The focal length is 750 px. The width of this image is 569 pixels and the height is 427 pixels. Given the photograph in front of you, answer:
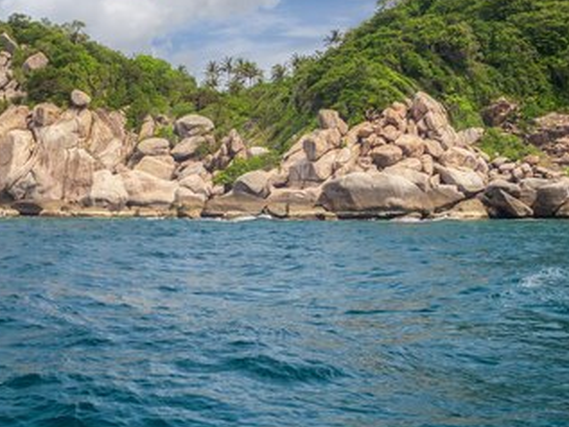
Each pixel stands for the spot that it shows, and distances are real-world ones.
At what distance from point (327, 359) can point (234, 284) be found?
7983 mm

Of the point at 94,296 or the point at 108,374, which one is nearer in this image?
the point at 108,374

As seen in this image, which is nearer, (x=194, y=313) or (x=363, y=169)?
(x=194, y=313)

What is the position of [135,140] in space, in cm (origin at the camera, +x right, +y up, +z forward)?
(-1476, 720, 7308)

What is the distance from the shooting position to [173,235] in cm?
3530

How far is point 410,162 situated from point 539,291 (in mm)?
36591

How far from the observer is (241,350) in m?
10.7

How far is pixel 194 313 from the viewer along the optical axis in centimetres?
1392

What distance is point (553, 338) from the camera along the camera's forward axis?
38.6 ft

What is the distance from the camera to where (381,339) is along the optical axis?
38.1 ft

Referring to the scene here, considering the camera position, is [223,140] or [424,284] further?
[223,140]

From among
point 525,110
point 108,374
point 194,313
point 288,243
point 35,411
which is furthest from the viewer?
point 525,110

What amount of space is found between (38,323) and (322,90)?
185 ft

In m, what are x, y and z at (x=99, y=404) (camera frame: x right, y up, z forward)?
(-1.97, -2.03, 7.90)

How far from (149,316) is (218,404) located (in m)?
5.45

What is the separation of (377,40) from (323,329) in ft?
208

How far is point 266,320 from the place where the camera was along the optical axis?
1328cm

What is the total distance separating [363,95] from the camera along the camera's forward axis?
62.0m

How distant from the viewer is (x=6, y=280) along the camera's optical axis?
1710 cm

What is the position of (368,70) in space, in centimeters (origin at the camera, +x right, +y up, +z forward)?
(698, 1202, 6399)

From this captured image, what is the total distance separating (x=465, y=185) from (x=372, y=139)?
36.4 ft

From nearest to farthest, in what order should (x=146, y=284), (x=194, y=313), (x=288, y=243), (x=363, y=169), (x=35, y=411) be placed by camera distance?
(x=35, y=411) → (x=194, y=313) → (x=146, y=284) → (x=288, y=243) → (x=363, y=169)

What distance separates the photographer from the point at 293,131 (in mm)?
68701
